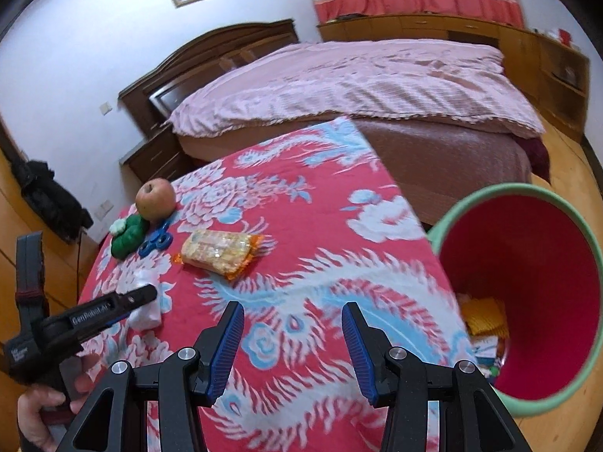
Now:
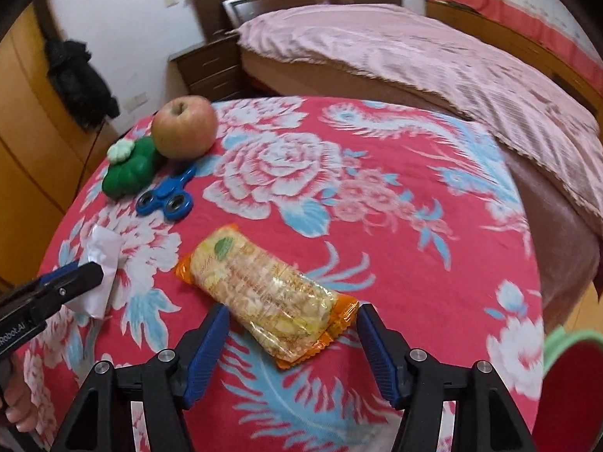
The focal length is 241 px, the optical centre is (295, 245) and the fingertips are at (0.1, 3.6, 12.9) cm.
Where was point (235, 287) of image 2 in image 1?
[203, 249]
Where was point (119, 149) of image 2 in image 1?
[117, 226]
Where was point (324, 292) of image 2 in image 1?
[244, 236]
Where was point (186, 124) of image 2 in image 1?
[157, 194]
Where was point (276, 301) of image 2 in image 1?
[222, 247]
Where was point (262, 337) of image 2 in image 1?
[217, 267]
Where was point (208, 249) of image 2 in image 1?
[188, 241]
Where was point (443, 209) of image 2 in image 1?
[305, 178]
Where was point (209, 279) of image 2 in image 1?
[191, 252]
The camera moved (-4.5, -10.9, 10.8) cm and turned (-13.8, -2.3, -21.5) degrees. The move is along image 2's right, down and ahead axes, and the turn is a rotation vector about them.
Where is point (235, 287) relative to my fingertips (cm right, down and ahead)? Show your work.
In image 1: (203, 249)
Lens distortion: small
Corrected for the turn = (203, 249) rotated by (13.8, 2.3, 21.5) degrees = (226, 158)
Parallax in y = 158 - 287 = -129 px
Pixels from centre = 158 - 245 = -87 px
Depth = (focal length × move down - pixels from centre × move ahead) / parallax = (241 × (-10.9) - (-87) × 10.8) / (-129) = (-2626.9 - (-939.6)) / (-129) = -1687.3 / (-129) = 13.1 cm
Right of the camera = (x - centre x) × depth / focal length = (235 - 295) × 13.1 / 241 = -3.3 cm
Down from the camera = (y - centre y) × depth / focal length = (287 - 245) × 13.1 / 241 = 2.3 cm
From the fingertips = (right, down, depth) - fingertips = (-3.3, 2.3, 13.1) - (0.1, 3.6, 12.9) = (-3.4, -1.3, 0.2) cm
Between the fingers? maybe
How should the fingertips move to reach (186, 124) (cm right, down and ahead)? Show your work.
In image 1: (157, 194)
Lens distortion: too large to triangulate
Depth by eye ≈ 17.8 cm
Right of the camera ≈ -9.6 cm
Down from the camera ≈ -10.7 cm
From the fingertips = (right, down, depth) - fingertips = (-9.6, -10.7, 17.8) - (0.1, 3.6, 12.9) = (-9.7, -14.3, 4.9) cm
Between the fingers? no
